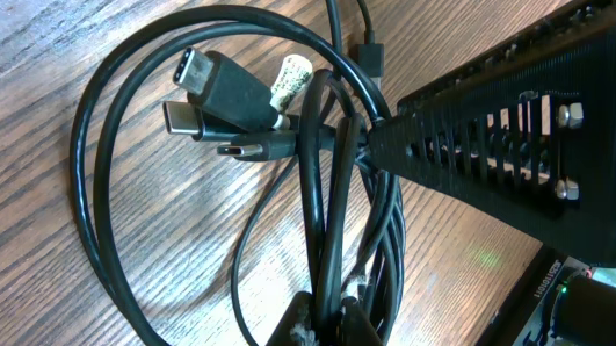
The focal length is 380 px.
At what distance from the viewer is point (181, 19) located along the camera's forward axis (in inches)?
5.72

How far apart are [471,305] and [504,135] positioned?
0.26 m

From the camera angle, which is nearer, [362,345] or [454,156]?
[362,345]

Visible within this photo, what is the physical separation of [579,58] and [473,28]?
7.84 inches

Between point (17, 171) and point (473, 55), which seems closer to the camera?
point (17, 171)

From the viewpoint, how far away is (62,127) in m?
0.15

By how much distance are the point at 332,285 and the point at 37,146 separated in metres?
0.13

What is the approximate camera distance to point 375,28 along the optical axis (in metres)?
0.22

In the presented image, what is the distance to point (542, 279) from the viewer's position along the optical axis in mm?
338

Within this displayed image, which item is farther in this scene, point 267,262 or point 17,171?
point 267,262

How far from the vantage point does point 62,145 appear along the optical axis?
0.15m

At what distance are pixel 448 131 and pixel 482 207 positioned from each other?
27 mm

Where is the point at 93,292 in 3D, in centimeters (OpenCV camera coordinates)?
(-9.1, 5.1, 16.5)

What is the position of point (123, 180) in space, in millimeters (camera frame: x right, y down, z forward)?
(-77, 3, 164)

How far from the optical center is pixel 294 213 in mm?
210

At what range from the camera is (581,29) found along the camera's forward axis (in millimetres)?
86

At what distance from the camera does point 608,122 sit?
82 mm

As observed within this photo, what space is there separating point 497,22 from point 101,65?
258 millimetres

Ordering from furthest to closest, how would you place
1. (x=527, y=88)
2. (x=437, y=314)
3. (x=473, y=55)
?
(x=437, y=314)
(x=473, y=55)
(x=527, y=88)

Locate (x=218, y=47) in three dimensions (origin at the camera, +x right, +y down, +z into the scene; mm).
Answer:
(-40, -57, 174)

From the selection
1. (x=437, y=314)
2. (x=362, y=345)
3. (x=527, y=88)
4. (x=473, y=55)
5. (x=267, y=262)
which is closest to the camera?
(x=362, y=345)

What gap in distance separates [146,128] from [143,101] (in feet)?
0.04

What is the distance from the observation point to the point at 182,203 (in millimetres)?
178
